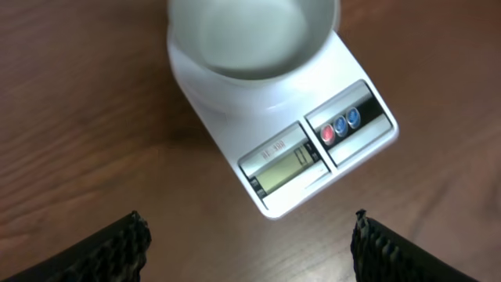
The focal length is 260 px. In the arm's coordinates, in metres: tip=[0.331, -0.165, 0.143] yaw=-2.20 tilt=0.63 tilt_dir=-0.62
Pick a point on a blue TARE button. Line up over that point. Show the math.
Blue TARE button: at (352, 114)
Going straight down, the gripper lands at: (252, 203)
Error right in the image ~ 0.092 m
Error up in the image ~ 0.083 m
Image right, in the arm's axes = (cos(yaw), sin(yaw)) = (cos(-2.20), sin(-2.20)) = (-0.589, -0.808)
Image up, in the arm's axes = (-sin(yaw), cos(yaw)) = (0.808, -0.589)
Move = error right * image right + error up * image up = 0.092 * (-0.589, -0.808) + 0.083 * (0.808, -0.589) = (0.013, -0.123) m
Target = tip + move = (0.331, -0.165) + (0.013, -0.123) = (0.344, -0.288) m
Length of the move = sqrt(0.013**2 + (-0.123)**2) = 0.124 m
Lined up to begin with (within 0.02 m)? 0.124 >= 0.02, so no
